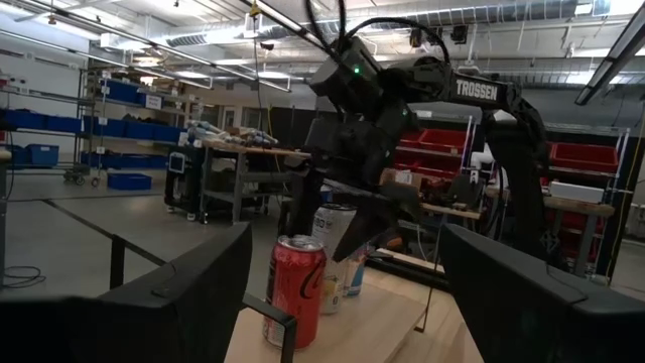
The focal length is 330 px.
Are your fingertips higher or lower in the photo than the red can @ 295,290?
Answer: higher
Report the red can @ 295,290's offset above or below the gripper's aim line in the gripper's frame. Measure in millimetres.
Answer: 176 down
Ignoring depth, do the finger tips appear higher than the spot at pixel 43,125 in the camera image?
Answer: no
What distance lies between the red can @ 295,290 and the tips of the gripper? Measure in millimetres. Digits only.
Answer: 270
